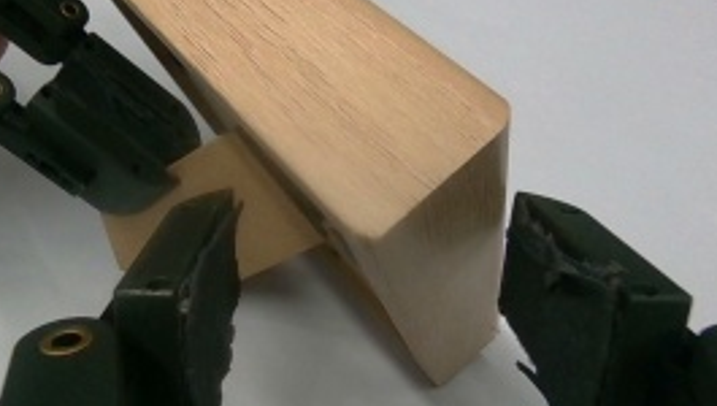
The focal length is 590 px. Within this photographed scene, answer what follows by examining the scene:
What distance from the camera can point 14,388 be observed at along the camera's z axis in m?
0.058

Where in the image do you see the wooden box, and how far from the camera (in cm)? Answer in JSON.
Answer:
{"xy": [336, 117], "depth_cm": 6.8}

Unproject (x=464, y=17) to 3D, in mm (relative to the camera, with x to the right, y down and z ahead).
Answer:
(54, -96, 311)

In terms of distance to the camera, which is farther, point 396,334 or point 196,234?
point 396,334

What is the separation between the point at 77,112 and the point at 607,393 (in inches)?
4.93

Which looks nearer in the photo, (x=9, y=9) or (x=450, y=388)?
(x=9, y=9)

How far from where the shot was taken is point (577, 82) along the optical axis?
0.935 feet

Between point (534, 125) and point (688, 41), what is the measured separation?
11.8 centimetres

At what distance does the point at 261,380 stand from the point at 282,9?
0.127 meters

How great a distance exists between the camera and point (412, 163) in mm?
65

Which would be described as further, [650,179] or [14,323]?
[650,179]

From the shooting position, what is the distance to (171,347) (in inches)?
2.73

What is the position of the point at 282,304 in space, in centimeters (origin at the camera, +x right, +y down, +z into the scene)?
(-2.5, 3.3, 19.2)

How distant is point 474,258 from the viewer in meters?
0.092

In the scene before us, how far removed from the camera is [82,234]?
0.200m

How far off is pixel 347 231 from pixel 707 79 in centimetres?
28.1

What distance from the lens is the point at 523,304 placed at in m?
0.097

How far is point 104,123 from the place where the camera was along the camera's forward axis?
0.465 ft
